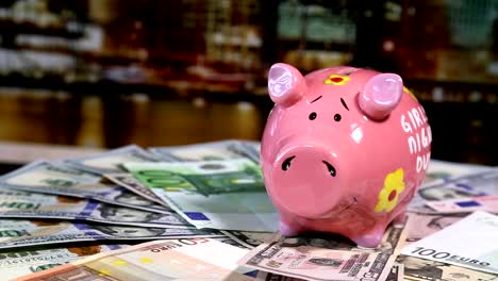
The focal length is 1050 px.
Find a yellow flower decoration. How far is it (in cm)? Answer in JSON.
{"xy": [391, 191], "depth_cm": 55.8}
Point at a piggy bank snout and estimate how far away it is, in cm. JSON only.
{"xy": [306, 181], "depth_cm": 53.4}
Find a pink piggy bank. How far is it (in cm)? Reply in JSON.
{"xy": [342, 151], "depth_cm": 53.5}
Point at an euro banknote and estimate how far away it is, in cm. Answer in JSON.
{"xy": [212, 193], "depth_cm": 67.1}
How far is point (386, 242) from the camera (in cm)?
58.0
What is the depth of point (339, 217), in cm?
55.3
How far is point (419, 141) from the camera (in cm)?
57.8
